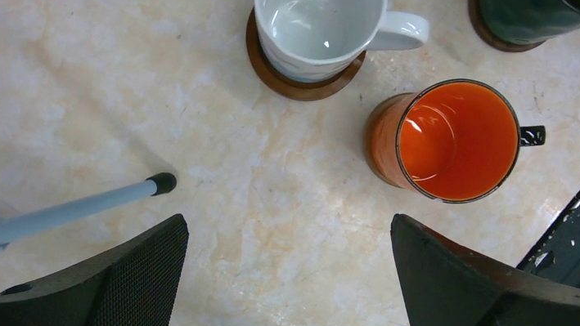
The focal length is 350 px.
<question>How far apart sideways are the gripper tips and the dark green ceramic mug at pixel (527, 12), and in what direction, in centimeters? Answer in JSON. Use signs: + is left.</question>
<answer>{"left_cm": -18.5}</answer>
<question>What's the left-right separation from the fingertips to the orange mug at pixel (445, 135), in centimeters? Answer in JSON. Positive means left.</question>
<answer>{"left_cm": -14.4}</answer>
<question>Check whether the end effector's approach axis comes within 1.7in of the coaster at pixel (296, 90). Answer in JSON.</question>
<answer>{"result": false}</answer>
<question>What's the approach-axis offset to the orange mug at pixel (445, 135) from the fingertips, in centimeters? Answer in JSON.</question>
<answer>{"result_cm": 15.9}</answer>
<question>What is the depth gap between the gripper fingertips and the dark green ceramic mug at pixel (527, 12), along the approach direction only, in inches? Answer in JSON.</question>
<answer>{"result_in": 7.6}</answer>
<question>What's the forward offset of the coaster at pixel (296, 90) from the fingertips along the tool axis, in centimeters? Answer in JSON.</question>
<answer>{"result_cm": 18.6}</answer>
